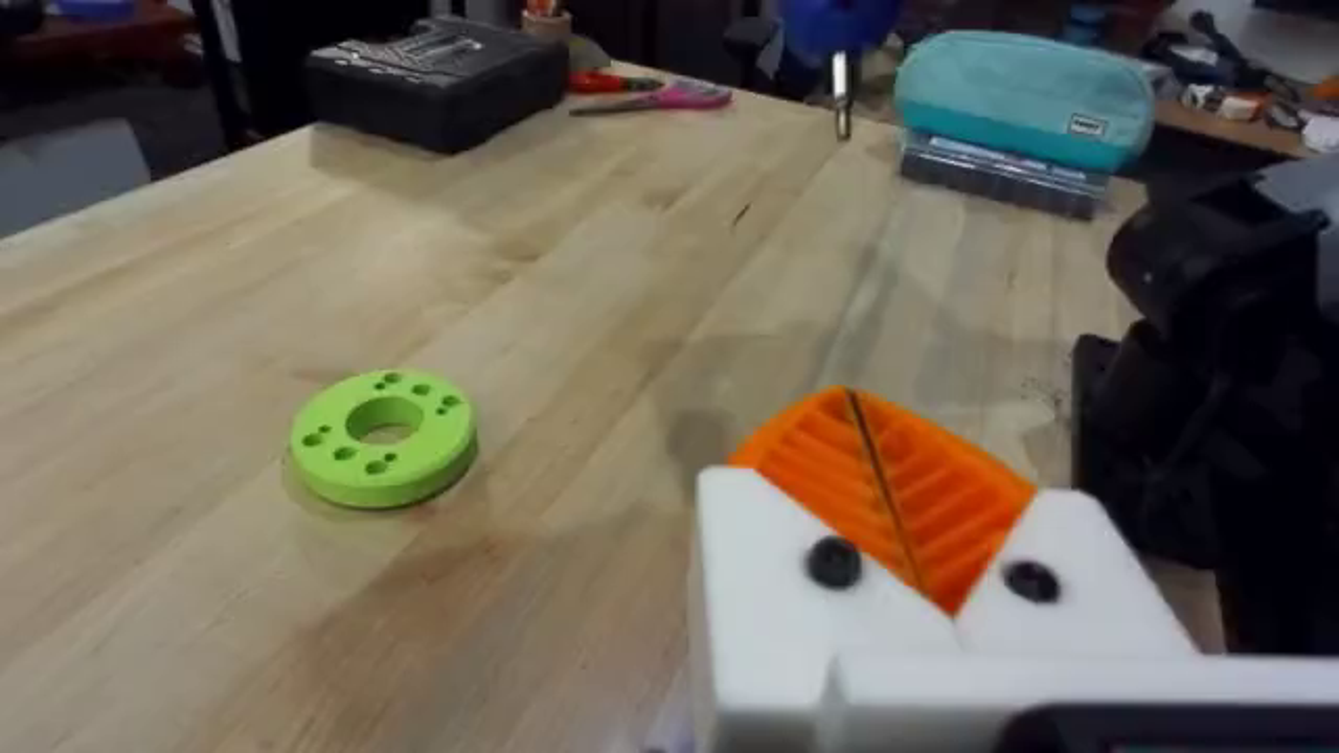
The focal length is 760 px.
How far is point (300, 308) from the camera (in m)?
0.493
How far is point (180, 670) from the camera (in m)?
0.295
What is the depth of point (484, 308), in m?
0.513
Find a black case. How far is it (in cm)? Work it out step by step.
Location: (436, 80)
Edges: (305, 59), (552, 104)
Size in the image = √((552 − 305)² + (104 − 59)²) = 251 px
Actual size ≈ 24.1 cm
Distance from the camera = focal length × actual size ÷ size in the image = 760 × 24.1 ÷ 251 = 73.0 cm
